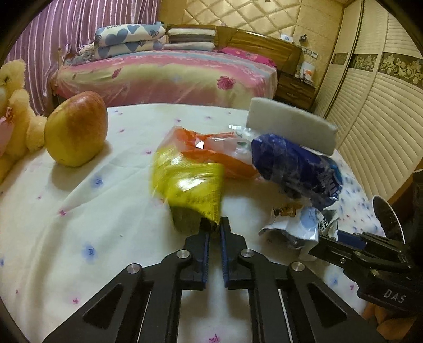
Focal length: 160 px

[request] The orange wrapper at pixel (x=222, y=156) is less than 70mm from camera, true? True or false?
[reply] False.
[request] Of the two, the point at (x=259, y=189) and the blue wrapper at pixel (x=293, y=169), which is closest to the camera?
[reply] blue wrapper at pixel (x=293, y=169)
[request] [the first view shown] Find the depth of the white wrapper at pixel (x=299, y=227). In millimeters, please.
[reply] 104
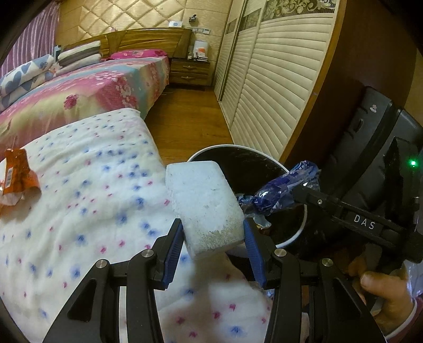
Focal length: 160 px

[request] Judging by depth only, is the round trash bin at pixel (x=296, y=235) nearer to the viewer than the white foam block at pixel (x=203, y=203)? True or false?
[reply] False.
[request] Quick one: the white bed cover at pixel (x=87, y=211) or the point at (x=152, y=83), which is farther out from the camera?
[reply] point at (x=152, y=83)
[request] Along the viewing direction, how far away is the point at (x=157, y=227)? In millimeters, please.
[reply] 145
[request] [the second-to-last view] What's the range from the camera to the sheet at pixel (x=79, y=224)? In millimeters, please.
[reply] 103
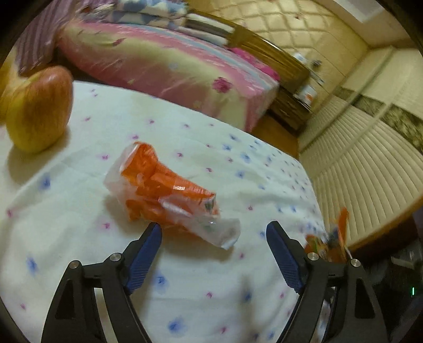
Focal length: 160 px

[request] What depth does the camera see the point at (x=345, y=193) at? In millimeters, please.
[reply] 739
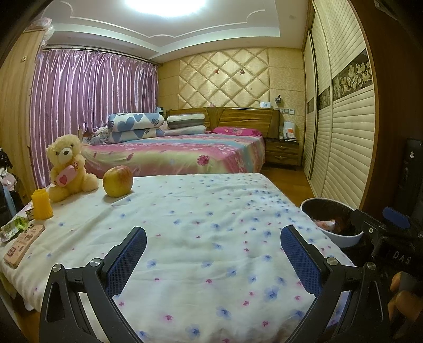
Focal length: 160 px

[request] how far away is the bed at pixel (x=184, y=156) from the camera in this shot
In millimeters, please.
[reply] 873
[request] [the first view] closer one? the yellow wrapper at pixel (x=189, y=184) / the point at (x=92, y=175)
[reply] yellow wrapper at pixel (x=189, y=184)
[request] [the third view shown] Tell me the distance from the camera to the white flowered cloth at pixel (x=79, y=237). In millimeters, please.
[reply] 81
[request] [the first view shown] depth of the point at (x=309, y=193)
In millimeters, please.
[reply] 108
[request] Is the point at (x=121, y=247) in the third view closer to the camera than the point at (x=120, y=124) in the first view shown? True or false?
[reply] True.
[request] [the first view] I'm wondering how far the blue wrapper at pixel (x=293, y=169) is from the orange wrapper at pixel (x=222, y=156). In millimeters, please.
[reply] 64
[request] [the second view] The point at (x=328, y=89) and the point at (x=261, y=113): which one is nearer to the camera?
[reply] point at (x=328, y=89)
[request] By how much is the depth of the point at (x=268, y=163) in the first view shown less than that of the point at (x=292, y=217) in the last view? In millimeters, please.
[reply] 211
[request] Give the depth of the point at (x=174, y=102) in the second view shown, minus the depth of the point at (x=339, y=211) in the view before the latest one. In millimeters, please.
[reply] 820
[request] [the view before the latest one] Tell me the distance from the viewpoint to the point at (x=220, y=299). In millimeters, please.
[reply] 106
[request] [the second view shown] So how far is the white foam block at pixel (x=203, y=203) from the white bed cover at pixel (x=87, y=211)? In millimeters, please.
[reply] 129
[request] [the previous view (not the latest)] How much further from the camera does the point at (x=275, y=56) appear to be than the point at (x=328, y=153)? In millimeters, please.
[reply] 428
